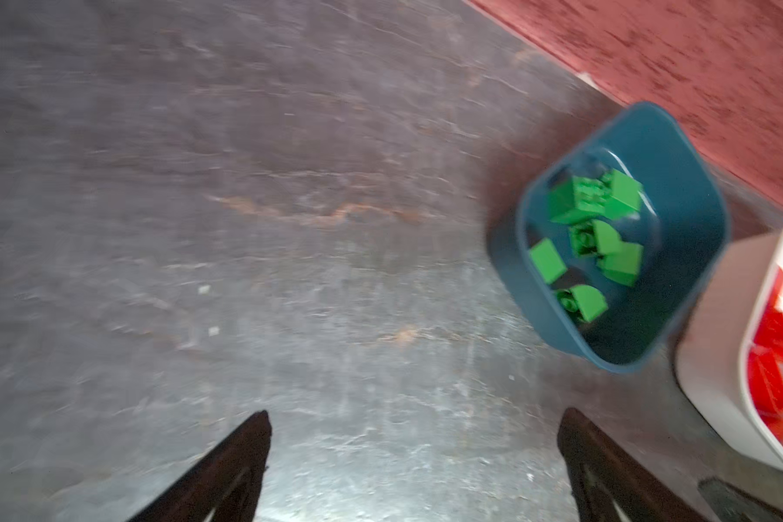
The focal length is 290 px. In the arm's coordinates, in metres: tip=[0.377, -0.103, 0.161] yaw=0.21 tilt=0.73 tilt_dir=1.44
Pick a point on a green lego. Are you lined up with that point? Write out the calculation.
Green lego: pixel (546, 260)
Spot straight below the gripper: (357, 368)
Error right in the picture ≈ 0.160 m
Error up in the picture ≈ 0.083 m
Picture right, in the arm's axes = (cos(yaw), sin(yaw)) = (cos(0.21), sin(0.21)) = (0.978, 0.208)
Picture up, in the arm's axes = (-sin(yaw), cos(yaw)) = (-0.208, 0.978)
Move = error right · picture right + error up · picture up = 0.160 · (0.978, 0.208) + 0.083 · (-0.208, 0.978) = (0.139, 0.114) m
Target = tip + move = (0.377, -0.103) + (0.139, 0.114) = (0.516, 0.011) m
Distance to move = √(0.139² + 0.114²) = 0.180 m
Lined up (within 0.02 m)? 0.180 ≥ 0.02, so no
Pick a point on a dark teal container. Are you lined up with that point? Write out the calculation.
Dark teal container: pixel (680, 225)
Spot straight below the gripper: (357, 368)
Error right in the picture ≈ 0.351 m
Error up in the picture ≈ 0.132 m
Picture right, in the arm's axes = (cos(yaw), sin(yaw)) = (cos(0.21), sin(0.21)) = (0.978, 0.208)
Picture up, in the arm's axes = (-sin(yaw), cos(yaw)) = (-0.208, 0.978)
Move = error right · picture right + error up · picture up = 0.351 · (0.978, 0.208) + 0.132 · (-0.208, 0.978) = (0.316, 0.202) m
Target = tip + move = (0.377, -0.103) + (0.316, 0.202) = (0.693, 0.099) m
Distance to move = √(0.316² + 0.202²) = 0.375 m
Lined up (within 0.02 m)? 0.375 ≥ 0.02, so no
